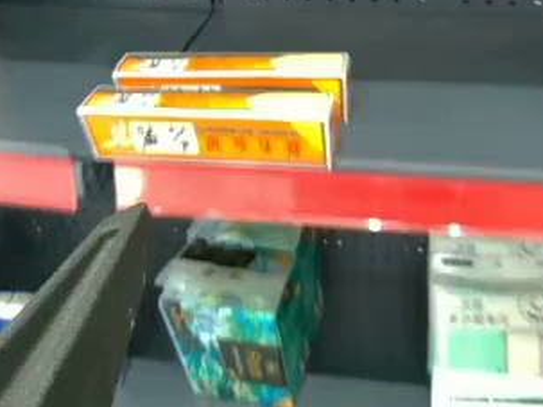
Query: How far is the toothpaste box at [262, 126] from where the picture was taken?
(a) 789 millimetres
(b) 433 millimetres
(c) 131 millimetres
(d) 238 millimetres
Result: b
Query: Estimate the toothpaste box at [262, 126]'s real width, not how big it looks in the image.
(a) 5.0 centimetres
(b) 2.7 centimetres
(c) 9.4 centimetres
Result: a
